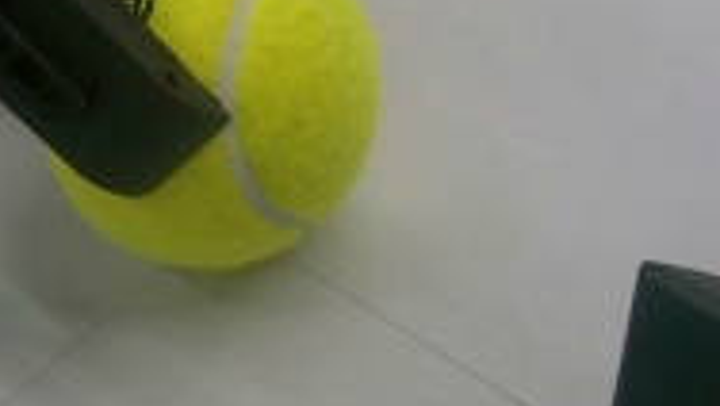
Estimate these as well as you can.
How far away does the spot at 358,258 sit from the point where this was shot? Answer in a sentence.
From the viewpoint of this photo, the spot at 358,258 is 182 millimeters away.
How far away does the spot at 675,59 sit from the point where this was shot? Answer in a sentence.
From the viewpoint of this photo, the spot at 675,59 is 238 millimeters away.
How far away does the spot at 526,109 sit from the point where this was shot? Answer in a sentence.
From the viewpoint of this photo, the spot at 526,109 is 219 millimeters away.
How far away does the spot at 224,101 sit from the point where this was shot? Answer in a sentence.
From the viewpoint of this photo, the spot at 224,101 is 135 millimeters away.
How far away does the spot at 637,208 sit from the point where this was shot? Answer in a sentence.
From the viewpoint of this photo, the spot at 637,208 is 199 millimeters away.
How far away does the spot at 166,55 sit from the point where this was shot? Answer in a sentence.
From the viewpoint of this photo, the spot at 166,55 is 128 millimeters away.
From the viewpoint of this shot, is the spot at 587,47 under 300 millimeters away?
yes
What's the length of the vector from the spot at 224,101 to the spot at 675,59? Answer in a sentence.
Measured point to point, the spot at 224,101 and the spot at 675,59 are 146 millimeters apart.
